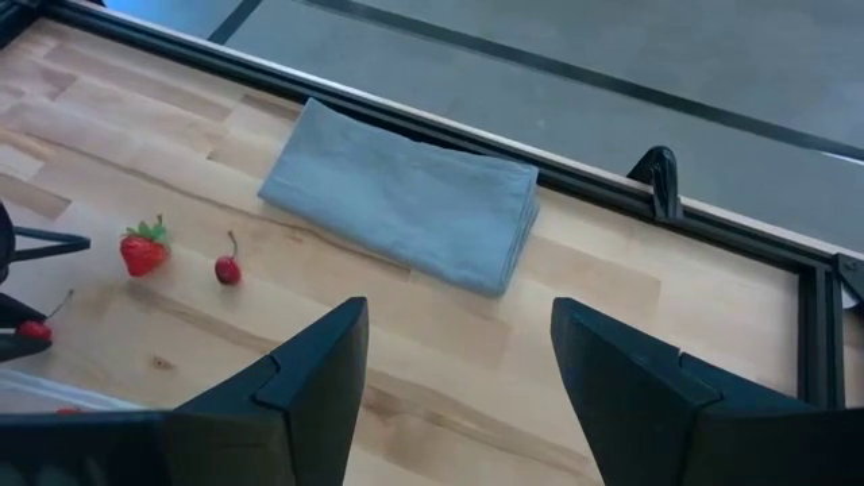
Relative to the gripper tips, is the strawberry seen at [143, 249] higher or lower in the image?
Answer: higher
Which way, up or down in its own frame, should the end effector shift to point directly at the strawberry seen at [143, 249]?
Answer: down
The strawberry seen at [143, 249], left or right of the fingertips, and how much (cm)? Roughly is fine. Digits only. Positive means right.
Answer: -25
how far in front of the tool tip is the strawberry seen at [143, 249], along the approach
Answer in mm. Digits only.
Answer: 238
